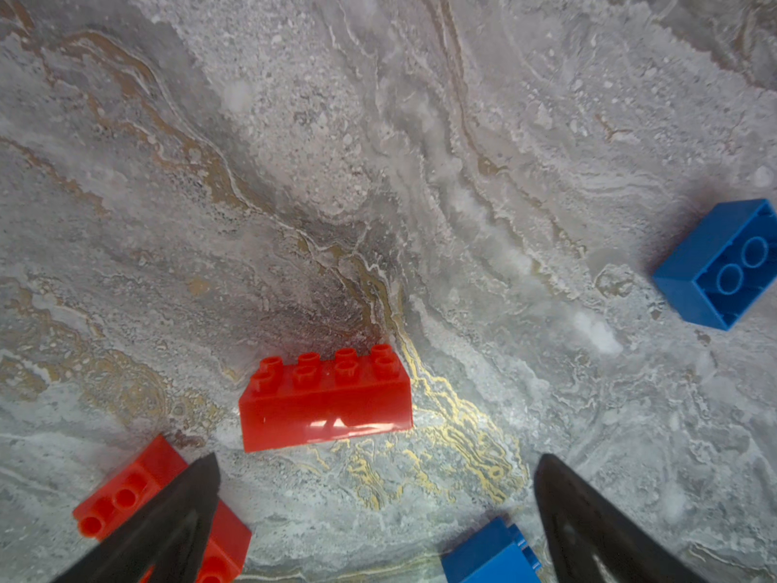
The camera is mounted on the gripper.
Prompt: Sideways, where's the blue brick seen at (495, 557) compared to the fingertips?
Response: right: 58 mm

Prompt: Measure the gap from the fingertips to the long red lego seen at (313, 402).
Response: 37 mm

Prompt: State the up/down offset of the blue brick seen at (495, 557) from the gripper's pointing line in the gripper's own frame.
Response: down: 94 mm

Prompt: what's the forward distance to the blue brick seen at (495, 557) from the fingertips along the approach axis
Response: 25 mm

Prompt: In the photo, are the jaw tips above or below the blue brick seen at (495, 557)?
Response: above

